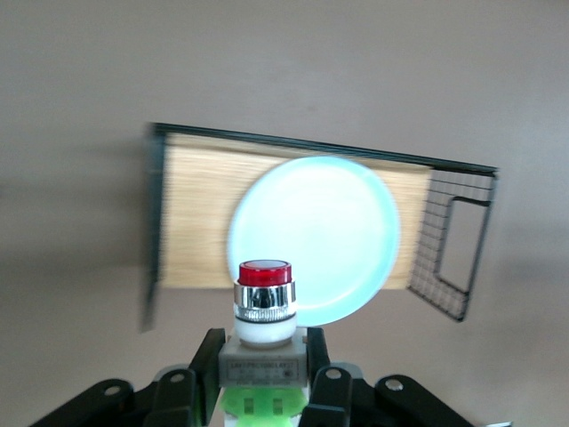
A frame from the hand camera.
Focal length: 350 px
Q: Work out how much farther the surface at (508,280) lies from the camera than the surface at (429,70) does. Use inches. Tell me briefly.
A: Measured from the camera, the surface at (508,280) sits behind the surface at (429,70) by 5.8 inches.
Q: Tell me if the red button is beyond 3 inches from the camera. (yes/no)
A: Yes.
